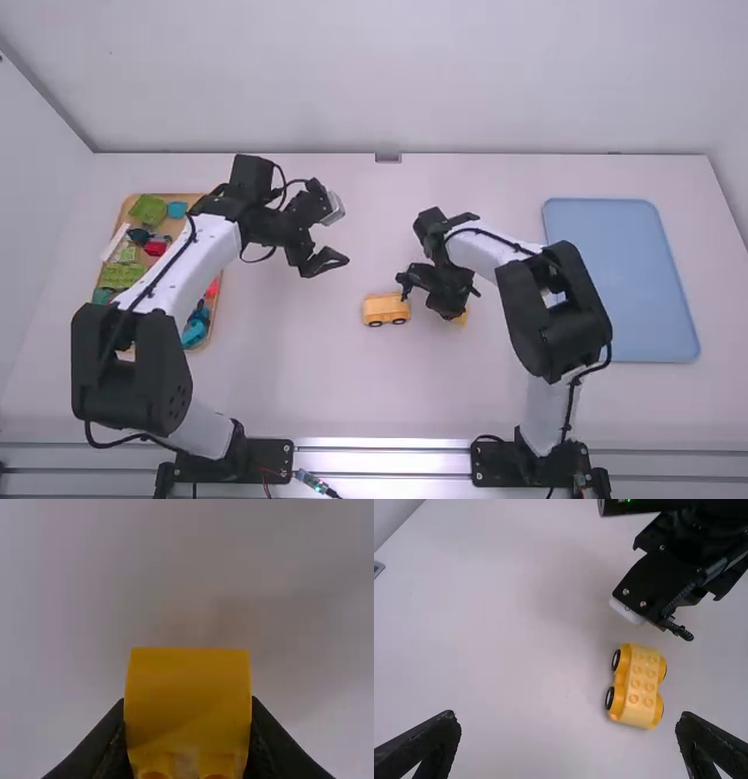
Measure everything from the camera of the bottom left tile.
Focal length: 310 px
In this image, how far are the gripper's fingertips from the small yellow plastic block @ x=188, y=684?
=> 0.9 inches
